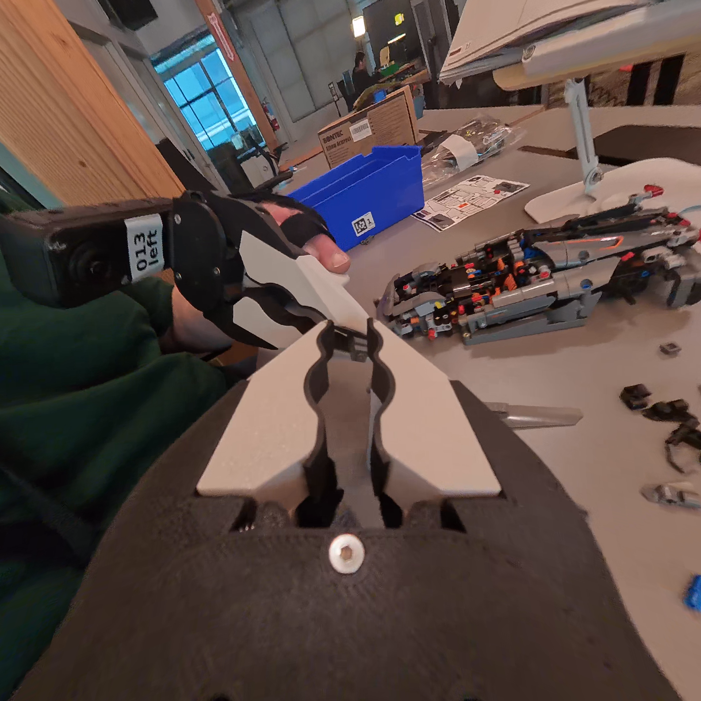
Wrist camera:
Prompt: Now determine: the half-built car located at 531,280 or pixel 36,176, which is farther from the camera? Return JSON.
Response: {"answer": "pixel 36,176"}

Prompt: What's the depth of the desk located at 569,379 in this frame (millimeters)? Return JSON.
Response: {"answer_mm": 233}

Prompt: Estimate the distance from the camera to pixel 302,518. Answer in millimeters. Return JSON.
Response: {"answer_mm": 236}

Prompt: In terms of distance from the camera, does pixel 183,318 exceed pixel 221,63? Return JSON.
Response: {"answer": false}

Prompt: Determine whether pixel 353,351 is located at a distance greater than 300 mm from the camera. Return JSON.
Response: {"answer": false}

Prompt: What's the distance between pixel 221,63 and the half-built car located at 531,280 (millimeters)? Return JSON.
Response: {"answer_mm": 7094}

Prompt: Work out how far the desk located at 569,379 is from pixel 183,318. Answer in millimeters. Return JSON.
Response: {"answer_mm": 412}

Prompt: Give an estimate of the distance between pixel 14,226 and pixel 36,176. Answer in millimeters. Return JSON.
Response: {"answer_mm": 683}

